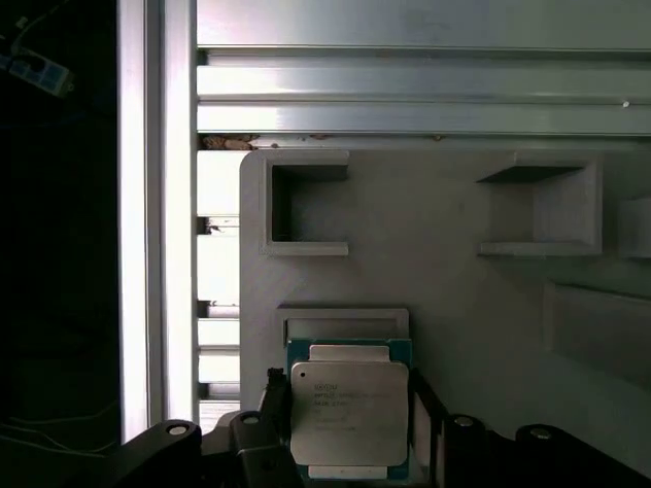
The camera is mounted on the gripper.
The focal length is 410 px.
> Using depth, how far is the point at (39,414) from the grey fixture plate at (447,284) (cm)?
122.2
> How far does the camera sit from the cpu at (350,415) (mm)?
145
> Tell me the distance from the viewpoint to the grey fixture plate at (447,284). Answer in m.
0.188
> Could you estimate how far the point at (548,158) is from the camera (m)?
0.150
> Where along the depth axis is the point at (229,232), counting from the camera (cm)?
19.4
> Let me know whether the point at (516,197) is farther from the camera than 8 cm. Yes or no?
yes
